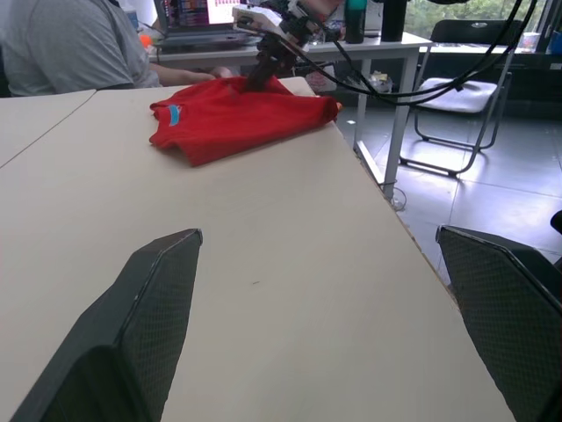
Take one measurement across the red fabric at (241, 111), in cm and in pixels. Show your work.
Actual size: about 20.1 cm
Edge pixels: (150, 140), (293, 95)
Apparent size = sqrt((293 - 150)^2 + (140 - 95)^2) = 150 px
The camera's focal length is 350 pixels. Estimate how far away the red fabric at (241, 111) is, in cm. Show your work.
Depth = focal length * actual size / apparent size = 350 * 20.1 / 150 = 46.9 cm
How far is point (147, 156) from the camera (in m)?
0.397
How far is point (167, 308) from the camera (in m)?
0.073
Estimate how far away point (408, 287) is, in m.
0.213
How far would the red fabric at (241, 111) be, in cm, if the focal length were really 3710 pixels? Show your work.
Depth = focal length * actual size / apparent size = 3710 * 20.1 / 150 = 497.1 cm
